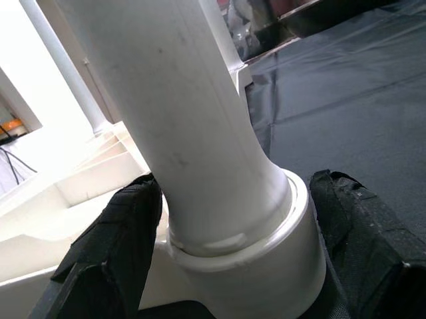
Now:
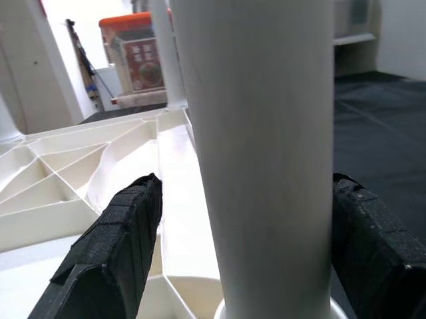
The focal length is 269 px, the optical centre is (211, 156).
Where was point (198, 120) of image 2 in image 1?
moved
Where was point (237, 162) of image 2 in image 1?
moved
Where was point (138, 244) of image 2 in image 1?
on the gripper
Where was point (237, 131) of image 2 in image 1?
moved
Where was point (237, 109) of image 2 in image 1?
moved
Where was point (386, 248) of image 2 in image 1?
on the gripper
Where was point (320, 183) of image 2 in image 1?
moved
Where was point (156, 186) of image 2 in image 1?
on the gripper
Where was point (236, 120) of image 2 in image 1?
moved
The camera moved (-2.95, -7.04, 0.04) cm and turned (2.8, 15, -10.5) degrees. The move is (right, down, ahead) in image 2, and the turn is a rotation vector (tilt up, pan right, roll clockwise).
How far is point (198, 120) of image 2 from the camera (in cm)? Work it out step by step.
Match in image 1: it moved, so can't triangulate
Estimated depth ≈ 7.3 cm
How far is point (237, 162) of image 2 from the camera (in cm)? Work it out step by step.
Match in image 1: it moved, so can't triangulate
Estimated depth ≈ 6.8 cm
